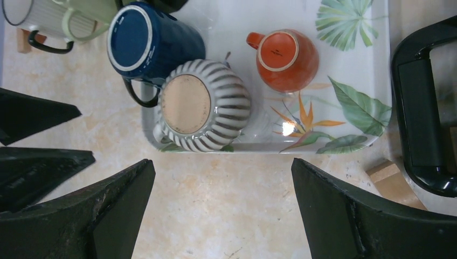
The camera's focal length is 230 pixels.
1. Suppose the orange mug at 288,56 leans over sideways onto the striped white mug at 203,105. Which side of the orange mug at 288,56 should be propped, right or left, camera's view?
left
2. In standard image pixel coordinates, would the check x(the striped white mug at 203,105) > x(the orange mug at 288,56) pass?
no
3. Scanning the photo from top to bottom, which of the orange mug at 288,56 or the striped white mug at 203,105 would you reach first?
the orange mug
